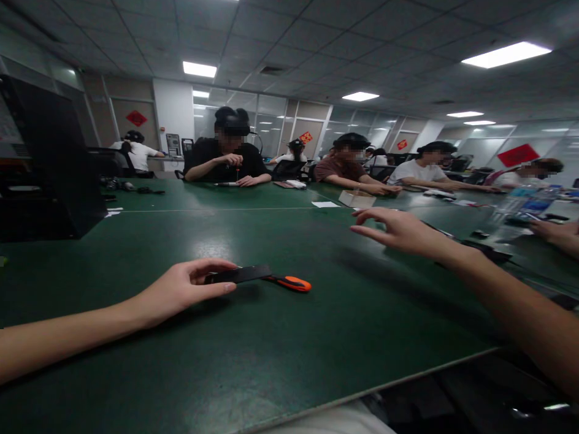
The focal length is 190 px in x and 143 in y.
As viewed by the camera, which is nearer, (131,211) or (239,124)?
(131,211)

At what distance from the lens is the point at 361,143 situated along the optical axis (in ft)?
4.939

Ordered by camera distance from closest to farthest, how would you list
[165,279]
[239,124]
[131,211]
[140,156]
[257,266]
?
[165,279] < [257,266] < [131,211] < [239,124] < [140,156]

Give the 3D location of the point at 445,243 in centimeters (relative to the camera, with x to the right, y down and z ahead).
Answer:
(21.4, 5.1, 32.6)

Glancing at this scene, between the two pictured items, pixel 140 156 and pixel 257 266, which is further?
pixel 140 156

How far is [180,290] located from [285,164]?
2989 millimetres

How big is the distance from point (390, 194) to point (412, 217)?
108.4cm

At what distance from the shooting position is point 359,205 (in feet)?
2.970

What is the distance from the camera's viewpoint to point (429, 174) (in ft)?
7.689

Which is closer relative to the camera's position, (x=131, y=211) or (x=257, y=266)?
(x=257, y=266)

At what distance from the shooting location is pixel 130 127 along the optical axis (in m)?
3.900

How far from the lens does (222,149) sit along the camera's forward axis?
3.417 feet

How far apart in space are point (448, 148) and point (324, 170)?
1120mm

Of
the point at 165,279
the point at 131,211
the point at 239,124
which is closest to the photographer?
the point at 165,279

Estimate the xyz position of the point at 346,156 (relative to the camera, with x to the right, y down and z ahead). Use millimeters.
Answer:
(379, -560, 1459)

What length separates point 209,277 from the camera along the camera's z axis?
0.902ft

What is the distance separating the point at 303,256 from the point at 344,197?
0.615 metres

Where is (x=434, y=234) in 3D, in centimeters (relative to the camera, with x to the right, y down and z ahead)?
(20.5, 3.5, 33.1)

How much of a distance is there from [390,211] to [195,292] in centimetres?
34.6

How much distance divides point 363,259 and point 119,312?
45.3 cm

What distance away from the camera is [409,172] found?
225.3 centimetres

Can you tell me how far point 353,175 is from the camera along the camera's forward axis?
1.698 m

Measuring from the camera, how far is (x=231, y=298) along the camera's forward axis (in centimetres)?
27.5
